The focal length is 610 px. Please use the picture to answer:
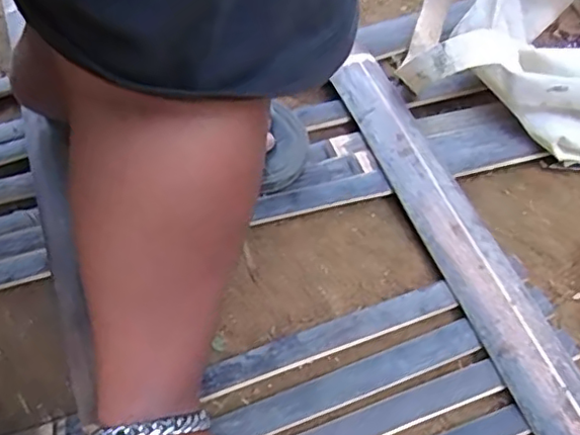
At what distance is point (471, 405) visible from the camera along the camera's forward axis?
1.365ft

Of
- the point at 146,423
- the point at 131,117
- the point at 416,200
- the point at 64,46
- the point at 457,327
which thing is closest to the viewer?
the point at 64,46

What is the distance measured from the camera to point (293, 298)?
1.588 feet

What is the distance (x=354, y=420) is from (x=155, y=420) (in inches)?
5.53

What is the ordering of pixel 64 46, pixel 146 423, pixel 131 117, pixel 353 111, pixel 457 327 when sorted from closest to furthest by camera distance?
pixel 64 46 → pixel 131 117 → pixel 146 423 → pixel 457 327 → pixel 353 111

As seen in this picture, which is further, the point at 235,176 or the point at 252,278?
the point at 252,278

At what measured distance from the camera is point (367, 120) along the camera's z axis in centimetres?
55.8

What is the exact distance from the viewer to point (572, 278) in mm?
473

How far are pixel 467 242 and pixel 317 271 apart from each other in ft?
0.397

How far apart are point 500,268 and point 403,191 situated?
0.341 feet

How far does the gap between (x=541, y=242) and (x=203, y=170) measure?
33.2 cm

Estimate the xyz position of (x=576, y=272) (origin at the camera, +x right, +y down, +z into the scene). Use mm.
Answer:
(229, 45, 474)

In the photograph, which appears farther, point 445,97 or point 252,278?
point 445,97

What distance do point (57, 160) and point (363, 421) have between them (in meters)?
0.363

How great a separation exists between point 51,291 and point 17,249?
2.27 inches

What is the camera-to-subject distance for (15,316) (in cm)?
49.2

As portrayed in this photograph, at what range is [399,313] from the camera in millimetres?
454

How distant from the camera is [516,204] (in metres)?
0.518

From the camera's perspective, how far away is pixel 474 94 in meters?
0.575

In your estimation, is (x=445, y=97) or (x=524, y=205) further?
(x=445, y=97)

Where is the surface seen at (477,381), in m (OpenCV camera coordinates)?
(0.133, 0.116, 0.416)

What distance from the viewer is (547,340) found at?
415 millimetres

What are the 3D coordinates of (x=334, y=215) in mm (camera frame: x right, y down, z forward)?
(40, 0, 532)
